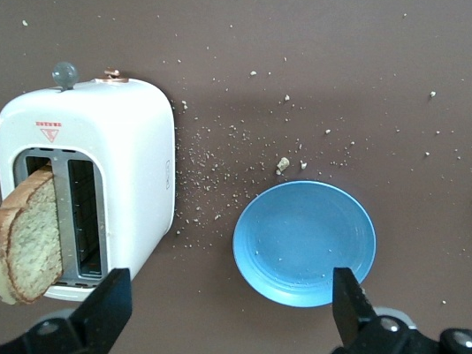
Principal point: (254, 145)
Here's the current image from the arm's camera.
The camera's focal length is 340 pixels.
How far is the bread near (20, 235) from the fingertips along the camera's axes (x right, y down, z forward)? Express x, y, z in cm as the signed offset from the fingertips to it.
(-18.6, 1.3, 12.1)
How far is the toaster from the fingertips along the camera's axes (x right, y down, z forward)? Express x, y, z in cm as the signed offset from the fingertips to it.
(-12.6, -7.6, 14.4)
